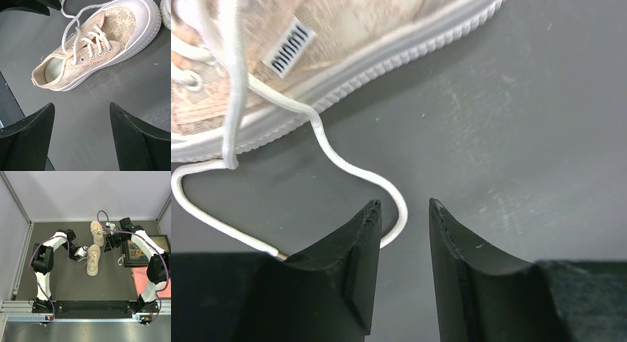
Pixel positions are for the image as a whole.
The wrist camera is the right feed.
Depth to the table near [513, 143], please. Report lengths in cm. 17.4
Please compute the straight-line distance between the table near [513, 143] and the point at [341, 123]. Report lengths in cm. 10.8
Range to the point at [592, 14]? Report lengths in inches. 6.2
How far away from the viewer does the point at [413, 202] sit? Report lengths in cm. 18.2
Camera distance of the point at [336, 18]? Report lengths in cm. 10.2
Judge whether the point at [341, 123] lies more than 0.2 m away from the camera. No.
